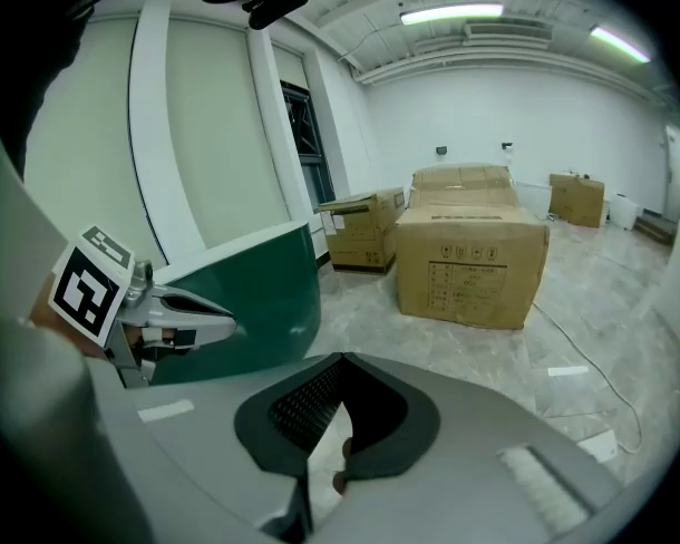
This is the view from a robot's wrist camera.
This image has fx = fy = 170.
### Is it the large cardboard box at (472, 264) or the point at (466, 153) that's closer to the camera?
The large cardboard box at (472, 264).

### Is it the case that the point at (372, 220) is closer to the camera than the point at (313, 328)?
No.

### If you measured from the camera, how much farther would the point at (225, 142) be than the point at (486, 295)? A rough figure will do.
36 centimetres.

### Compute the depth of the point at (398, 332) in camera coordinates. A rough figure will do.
69 centimetres.

